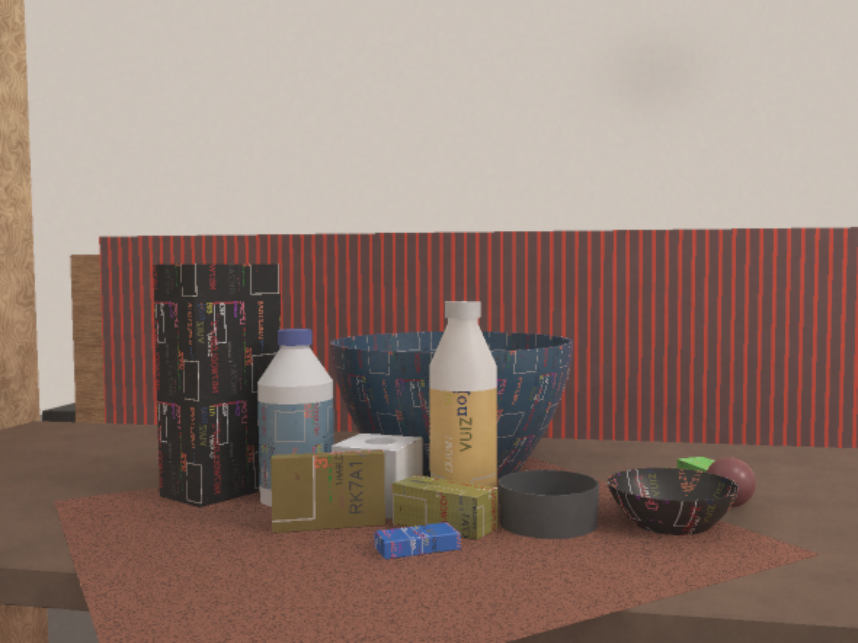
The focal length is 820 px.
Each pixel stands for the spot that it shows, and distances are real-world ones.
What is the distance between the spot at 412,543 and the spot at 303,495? 0.109 m.
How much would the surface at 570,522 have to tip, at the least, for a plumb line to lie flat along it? 2 deg.
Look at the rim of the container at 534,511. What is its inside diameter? 0.079 m.
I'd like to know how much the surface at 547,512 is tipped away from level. 89 deg.
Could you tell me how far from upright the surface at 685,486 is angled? 31 deg.
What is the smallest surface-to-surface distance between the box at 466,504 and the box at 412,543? 0.006 m.
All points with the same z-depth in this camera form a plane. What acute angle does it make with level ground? 86 deg.
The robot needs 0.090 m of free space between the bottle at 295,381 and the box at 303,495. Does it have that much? No.
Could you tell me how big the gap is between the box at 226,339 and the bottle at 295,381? 0.010 m.
